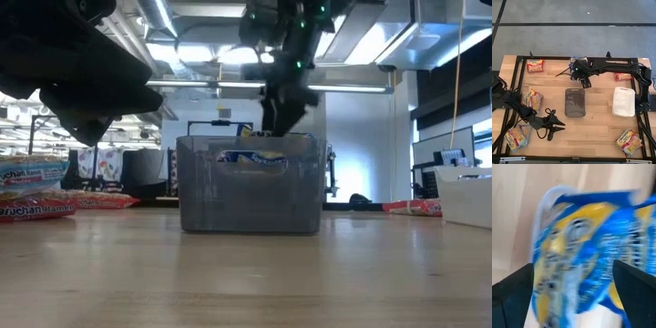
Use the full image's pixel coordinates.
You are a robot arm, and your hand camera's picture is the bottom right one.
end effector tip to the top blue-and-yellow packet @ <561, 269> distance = 19 mm
